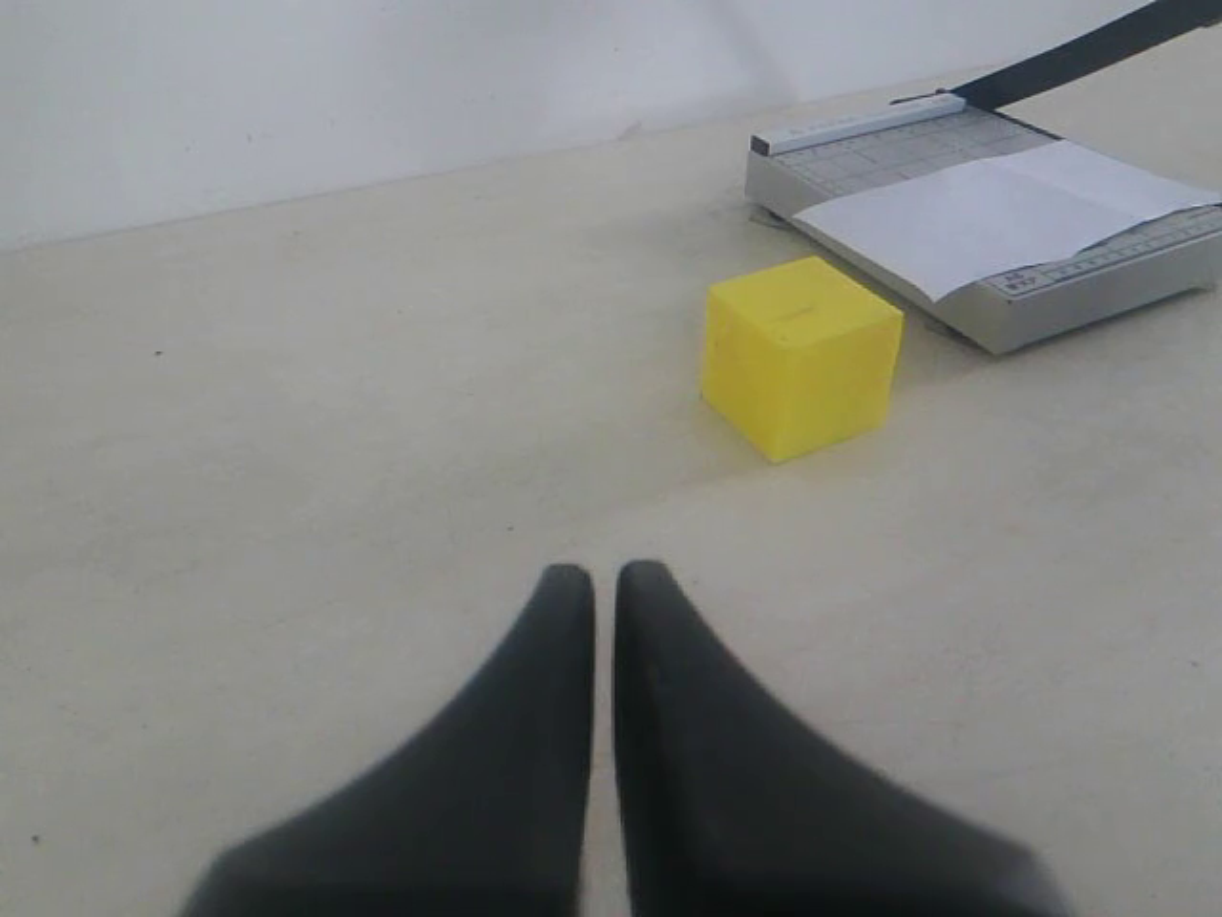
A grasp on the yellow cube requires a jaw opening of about 93mm.
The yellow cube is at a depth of 371mm.
